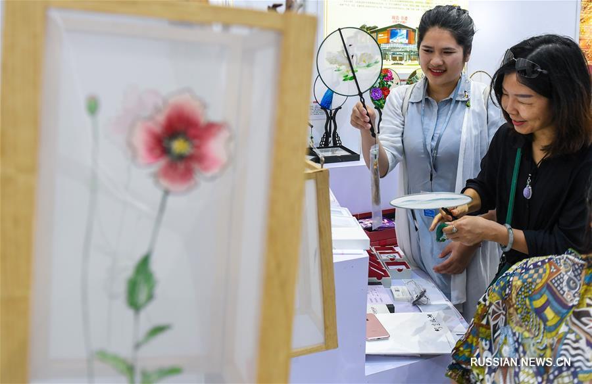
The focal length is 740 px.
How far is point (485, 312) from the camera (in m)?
1.805
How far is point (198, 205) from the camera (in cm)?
114.0
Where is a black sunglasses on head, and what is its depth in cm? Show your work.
Location: (523, 66)
Endpoints: (504, 56), (546, 73)
Size in the image = √((546 - 504)² + (73 - 56)²) = 45 px
Physical size ≈ 11.6 cm
Distance = focal length × physical size / size in the image = 740 × 11.6 / 45 = 190.8 cm
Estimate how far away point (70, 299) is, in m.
1.127
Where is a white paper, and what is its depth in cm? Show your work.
Location: (412, 335)
Endpoints: (366, 342), (454, 335)
Size in the image = √((454 - 366)² + (342 - 335)²) = 88 px
Physical size ≈ 24.4 cm
Distance = focal length × physical size / size in the image = 740 × 24.4 / 88 = 205.2 cm
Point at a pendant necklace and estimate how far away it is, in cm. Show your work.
Location: (528, 181)
Endpoints: (524, 197), (545, 154)
Size in the image = √((545 - 524)² + (197 - 154)²) = 48 px
Physical size ≈ 13.1 cm
Distance = focal length × physical size / size in the image = 740 × 13.1 / 48 = 202.0 cm
